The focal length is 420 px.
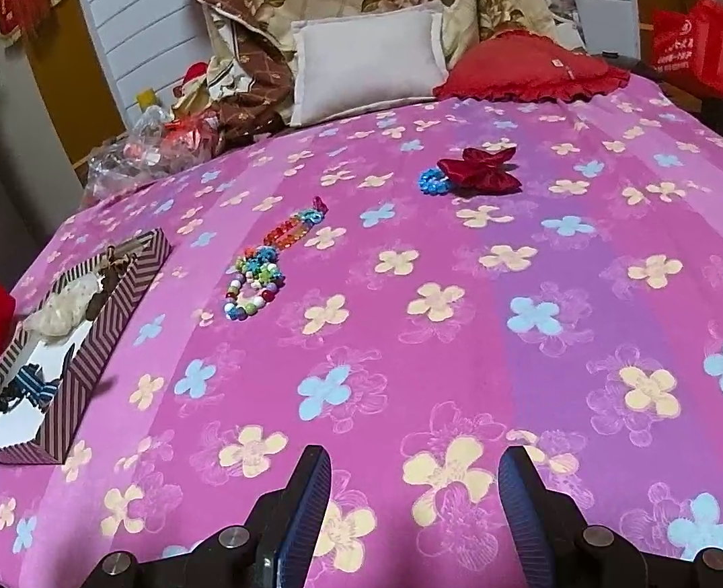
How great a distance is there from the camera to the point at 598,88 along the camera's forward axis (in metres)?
0.616

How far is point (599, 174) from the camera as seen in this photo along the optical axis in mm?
387

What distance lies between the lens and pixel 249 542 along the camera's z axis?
6.9 cm

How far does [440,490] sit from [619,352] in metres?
0.135

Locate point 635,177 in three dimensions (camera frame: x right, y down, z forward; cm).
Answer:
(29.1, -13.9, 36.9)

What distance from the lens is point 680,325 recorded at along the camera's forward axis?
210 mm

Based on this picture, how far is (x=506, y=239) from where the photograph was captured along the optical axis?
13.00 inches

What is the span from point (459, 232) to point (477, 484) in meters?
0.232

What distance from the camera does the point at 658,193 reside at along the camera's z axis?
1.106 ft

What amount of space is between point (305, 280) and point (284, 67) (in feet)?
3.124

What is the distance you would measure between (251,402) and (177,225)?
1.417 feet

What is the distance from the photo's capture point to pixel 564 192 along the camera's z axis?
0.373m

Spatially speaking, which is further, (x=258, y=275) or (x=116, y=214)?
(x=116, y=214)

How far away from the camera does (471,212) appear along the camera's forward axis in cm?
37.9

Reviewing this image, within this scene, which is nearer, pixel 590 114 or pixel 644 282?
pixel 644 282

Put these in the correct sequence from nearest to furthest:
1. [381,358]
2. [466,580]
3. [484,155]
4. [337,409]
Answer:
[466,580], [337,409], [381,358], [484,155]

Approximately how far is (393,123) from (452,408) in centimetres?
60.0

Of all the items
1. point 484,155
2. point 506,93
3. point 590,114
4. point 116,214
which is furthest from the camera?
point 116,214

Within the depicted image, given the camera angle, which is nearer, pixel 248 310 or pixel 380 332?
pixel 380 332

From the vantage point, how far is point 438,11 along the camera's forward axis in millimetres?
972

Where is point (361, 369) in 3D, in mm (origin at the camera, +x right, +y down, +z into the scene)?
(0, 47, 259)

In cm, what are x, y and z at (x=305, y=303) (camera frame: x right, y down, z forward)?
(-4.6, 0.7, 33.4)

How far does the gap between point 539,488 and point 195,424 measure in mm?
243
